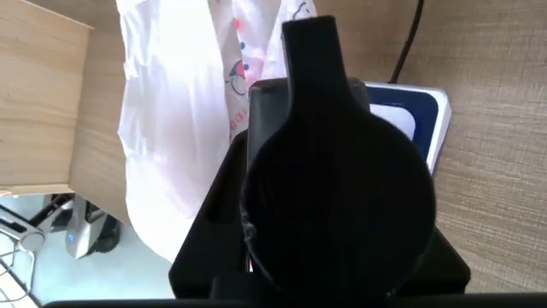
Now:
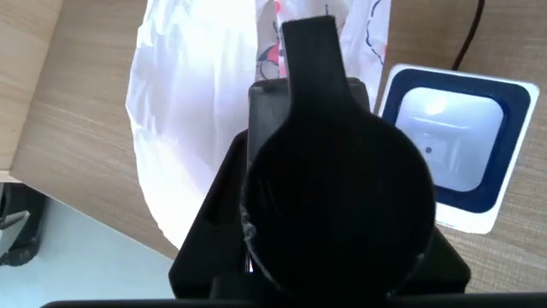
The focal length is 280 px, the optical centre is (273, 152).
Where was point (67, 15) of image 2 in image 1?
[94, 50]
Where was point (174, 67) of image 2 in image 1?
[158, 93]
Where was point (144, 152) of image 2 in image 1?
[133, 172]
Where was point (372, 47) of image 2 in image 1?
hidden
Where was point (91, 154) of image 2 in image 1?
[117, 168]
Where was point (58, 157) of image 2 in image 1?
[96, 172]
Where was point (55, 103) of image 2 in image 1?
[91, 126]
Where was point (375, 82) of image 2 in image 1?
hidden
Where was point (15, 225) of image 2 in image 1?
[99, 220]
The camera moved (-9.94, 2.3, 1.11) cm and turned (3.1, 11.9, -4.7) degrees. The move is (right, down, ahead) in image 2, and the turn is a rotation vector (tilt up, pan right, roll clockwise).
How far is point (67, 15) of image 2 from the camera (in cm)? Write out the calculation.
Match in image 1: (94, 50)
Lens distortion: small
Corrected for the turn = (94, 50) rotated by (-3.1, -11.9, 4.7) degrees = (14, 32)
Disparity in x = 14 - 67 = -53 px
Pixels from centre = 14 - 273 = -259 px
Depth = (focal length * move right - pixels from centre * move ahead) / disparity = (280 * (-9.94) - (-259) * 1.11) / (-53) = (-2783.2 - (-287.49)) / (-53) = -2495.71 / (-53) = 47.1 cm
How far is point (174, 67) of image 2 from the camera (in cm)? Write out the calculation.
Match in image 1: (158, 93)
Lens distortion: small
Corrected for the turn = (158, 93) rotated by (-3.1, -11.9, 4.7) degrees = (90, 90)
Disparity in x = 90 - 174 = -84 px
Pixels from centre = 90 - 273 = -183 px
Depth = (focal length * move right - pixels from centre * move ahead) / disparity = (280 * (-9.94) - (-183) * 1.11) / (-84) = (-2783.2 - (-203.13)) / (-84) = -2580.07 / (-84) = 30.7 cm
